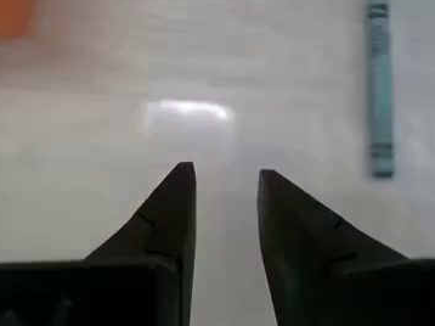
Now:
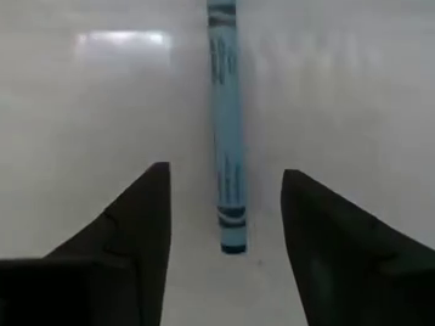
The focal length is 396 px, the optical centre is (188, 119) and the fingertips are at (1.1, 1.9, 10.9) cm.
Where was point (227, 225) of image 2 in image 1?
[382, 156]
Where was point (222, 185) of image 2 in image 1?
[377, 126]
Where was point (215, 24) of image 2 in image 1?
[375, 17]
